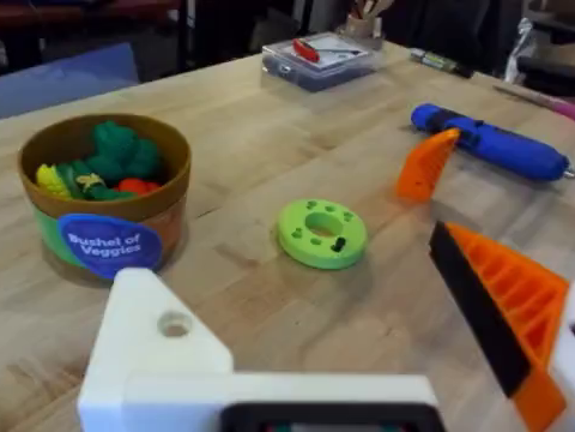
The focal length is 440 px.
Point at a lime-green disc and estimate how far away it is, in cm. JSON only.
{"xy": [322, 232], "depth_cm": 44.7}
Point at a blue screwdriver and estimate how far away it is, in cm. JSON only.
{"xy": [514, 151], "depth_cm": 56.0}
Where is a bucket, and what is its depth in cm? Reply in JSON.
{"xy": [104, 235], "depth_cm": 32.4}
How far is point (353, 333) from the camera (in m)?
0.357
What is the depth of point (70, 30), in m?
1.350
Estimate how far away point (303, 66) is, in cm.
72.5
